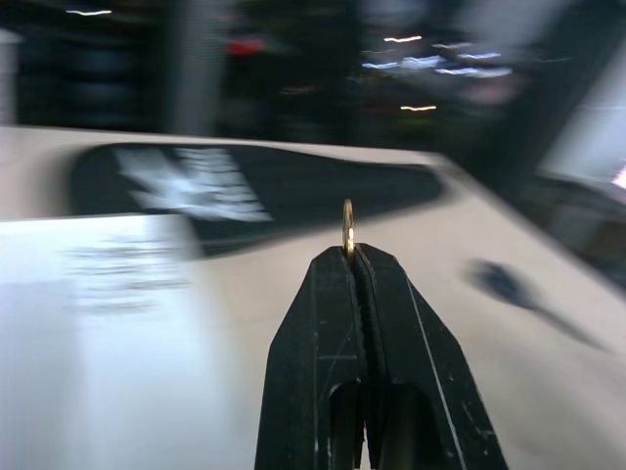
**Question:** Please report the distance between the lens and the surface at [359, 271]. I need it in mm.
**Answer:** 81 millimeters

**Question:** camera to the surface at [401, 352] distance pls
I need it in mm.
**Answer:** 61 millimeters

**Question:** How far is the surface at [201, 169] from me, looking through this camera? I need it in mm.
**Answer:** 502 millimeters

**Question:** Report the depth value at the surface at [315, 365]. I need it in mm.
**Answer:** 59 millimeters

